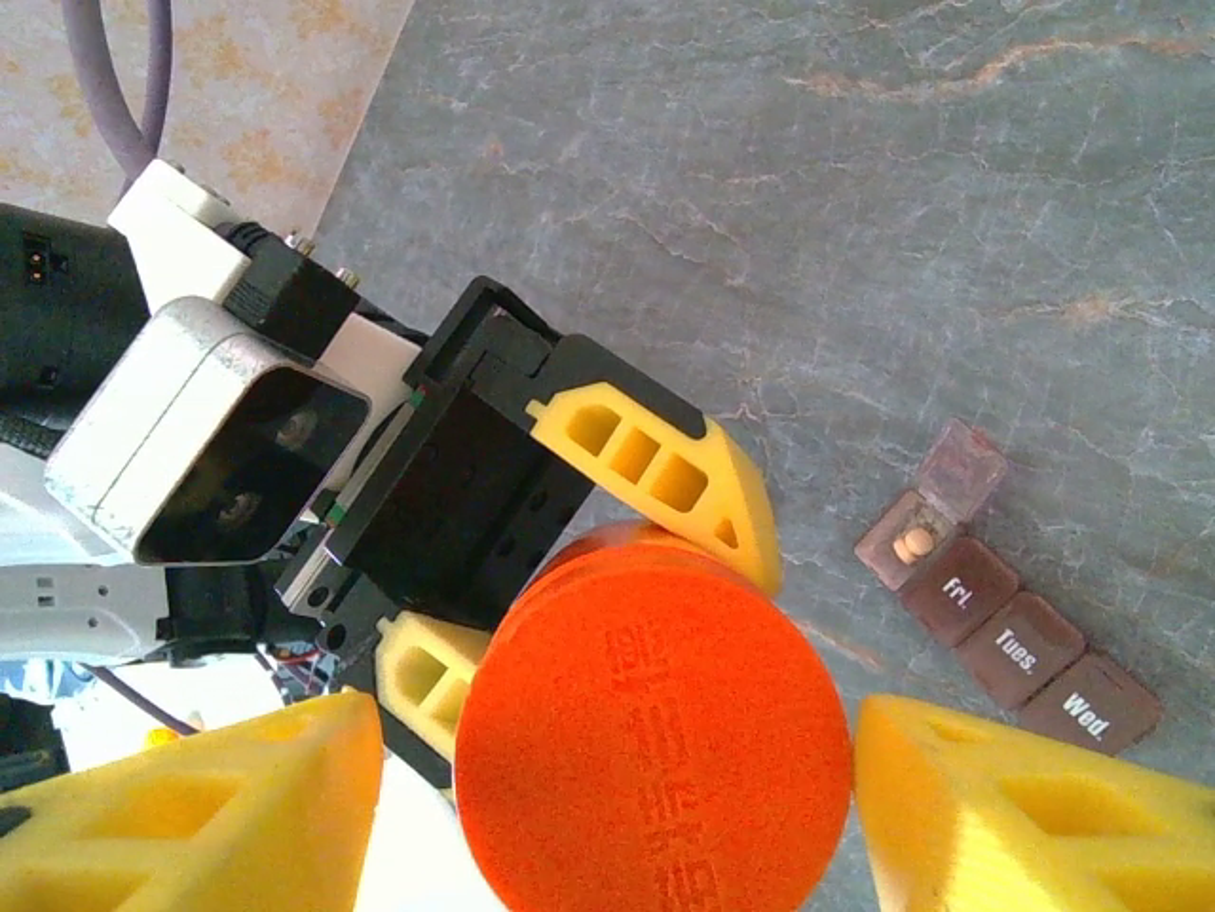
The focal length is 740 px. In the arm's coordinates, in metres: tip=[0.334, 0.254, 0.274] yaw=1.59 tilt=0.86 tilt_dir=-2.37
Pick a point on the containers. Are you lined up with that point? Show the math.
Containers: at (1007, 629)
Going straight down, the gripper lands at: (618, 729)
Error right in the picture: about 0.001 m
Error up in the picture: about -0.006 m, after correcting for the viewing angle (in raw pixels, the point is above the landing spot)
Picture right, in the arm's axes = (cos(yaw), sin(yaw)) = (cos(1.59), sin(1.59)) = (-0.019, 1.000)
Picture up, in the arm's axes = (-sin(yaw), cos(yaw)) = (-1.000, -0.019)
Move = error right * picture right + error up * picture up = 0.001 * (-0.019, 1.000) + (-0.006) * (-1.000, -0.019) = (0.006, 0.001) m
Goal = tip + move = (0.334, 0.254) + (0.006, 0.001) = (0.340, 0.255) m
Distance to move = sqrt(0.006^2 + 0.001^2) = 0.006 m
Lined up (within 0.02 m)? 0.006 < 0.02, so yes
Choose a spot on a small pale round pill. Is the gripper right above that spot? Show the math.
Small pale round pill: at (921, 540)
Going straight down, the gripper lands at: (618, 729)
Error right in the picture: about -0.031 m, after correcting for the viewing angle (in raw pixels, the point is right of the landing spot)
Error up in the picture: about 0.027 m
Picture right, in the arm's axes = (cos(yaw), sin(yaw)) = (cos(1.59), sin(1.59)) = (-0.019, 1.000)
Picture up, in the arm's axes = (-sin(yaw), cos(yaw)) = (-1.000, -0.019)
Move = error right * picture right + error up * picture up = -0.031 * (-0.019, 1.000) + 0.027 * (-1.000, -0.019) = (-0.026, -0.032) m
Goal = tip + move = (0.334, 0.254) + (-0.026, -0.032) = (0.308, 0.222) m
Distance to move = sqrt((-0.026)^2 + (-0.032)^2) = 0.041 m
Lined up (within 0.02 m)? 0.041 >= 0.02, so no
